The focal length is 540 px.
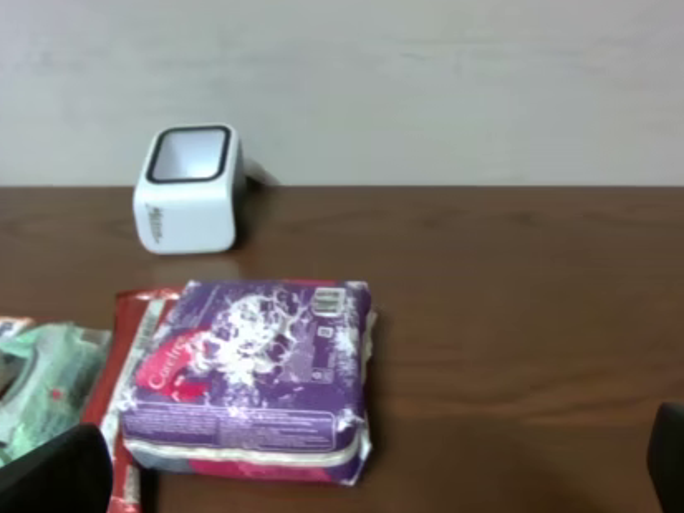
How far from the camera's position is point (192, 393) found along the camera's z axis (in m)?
0.261

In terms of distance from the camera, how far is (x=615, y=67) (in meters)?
0.510

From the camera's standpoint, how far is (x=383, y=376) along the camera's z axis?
34.5 cm

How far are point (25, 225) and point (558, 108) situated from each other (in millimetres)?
562

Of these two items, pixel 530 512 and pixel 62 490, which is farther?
pixel 530 512

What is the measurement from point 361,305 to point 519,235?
232 mm

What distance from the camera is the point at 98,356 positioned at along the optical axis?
333 millimetres

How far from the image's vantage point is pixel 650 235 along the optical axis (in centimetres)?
47.6

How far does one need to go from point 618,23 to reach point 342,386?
1.461 feet

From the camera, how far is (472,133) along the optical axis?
56.2 centimetres

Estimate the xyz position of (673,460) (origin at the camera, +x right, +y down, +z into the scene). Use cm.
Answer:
(5.5, 3.4, 8.6)

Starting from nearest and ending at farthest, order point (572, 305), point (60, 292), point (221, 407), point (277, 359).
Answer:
point (221, 407), point (277, 359), point (572, 305), point (60, 292)

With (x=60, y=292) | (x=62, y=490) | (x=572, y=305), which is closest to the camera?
(x=62, y=490)

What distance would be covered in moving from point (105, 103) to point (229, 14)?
6.93 inches

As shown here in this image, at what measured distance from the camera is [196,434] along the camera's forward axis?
0.258m

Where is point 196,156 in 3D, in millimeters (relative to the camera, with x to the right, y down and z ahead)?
(-133, -92, 502)

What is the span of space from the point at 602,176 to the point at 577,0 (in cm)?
18.2

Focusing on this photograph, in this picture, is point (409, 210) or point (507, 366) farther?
point (409, 210)

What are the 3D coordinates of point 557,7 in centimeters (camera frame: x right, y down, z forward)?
(20.0, -23.1, 49.1)

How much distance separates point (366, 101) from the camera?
56.0 centimetres

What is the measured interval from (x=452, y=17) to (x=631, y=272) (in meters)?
0.285

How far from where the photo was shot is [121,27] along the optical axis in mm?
553

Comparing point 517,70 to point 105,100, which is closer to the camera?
point 517,70
